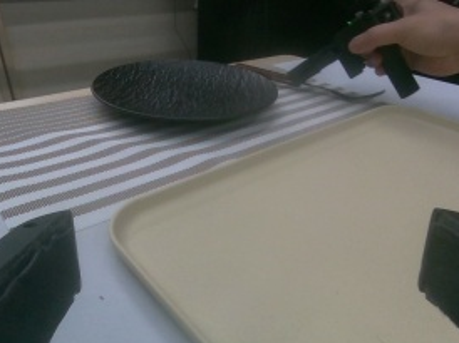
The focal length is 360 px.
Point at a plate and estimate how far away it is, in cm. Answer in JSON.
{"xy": [168, 89], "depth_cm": 43.5}
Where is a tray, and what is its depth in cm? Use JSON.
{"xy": [272, 246], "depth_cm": 22.1}
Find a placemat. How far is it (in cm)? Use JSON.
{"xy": [66, 154], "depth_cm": 30.9}
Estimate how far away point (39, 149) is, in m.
0.31
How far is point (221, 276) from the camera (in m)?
0.20
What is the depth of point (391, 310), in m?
0.18
